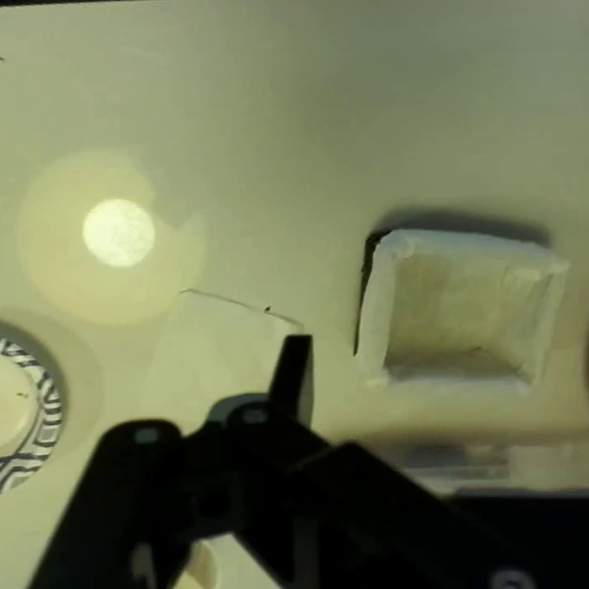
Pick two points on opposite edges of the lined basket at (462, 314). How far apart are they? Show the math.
Real span ≈ 14.7 cm
Edge pixels: (456, 385), (467, 233)
Span in the image = √((467 − 456)² + (385 − 233)²) = 152 px
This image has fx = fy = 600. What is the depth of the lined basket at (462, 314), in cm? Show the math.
Distance = focal length × real span / span in the image = 600 × 14.7 / 152 = 58.0 cm
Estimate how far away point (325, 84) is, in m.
0.537
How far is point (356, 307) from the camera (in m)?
0.599
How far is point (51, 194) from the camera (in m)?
0.497
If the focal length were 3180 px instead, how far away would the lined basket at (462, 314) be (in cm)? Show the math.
Distance = focal length × real span / span in the image = 3180 × 14.7 / 152 = 307.5 cm
